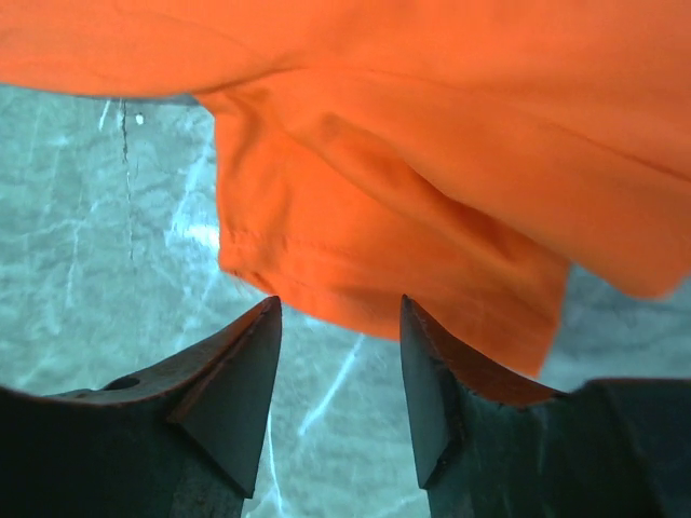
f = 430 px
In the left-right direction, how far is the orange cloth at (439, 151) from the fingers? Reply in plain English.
Laterally, the orange cloth lies away from the gripper tips by 0.035 m to the right.

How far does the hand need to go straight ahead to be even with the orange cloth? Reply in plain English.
Along where the gripper points, the separation between its tips and the orange cloth is 0.043 m.

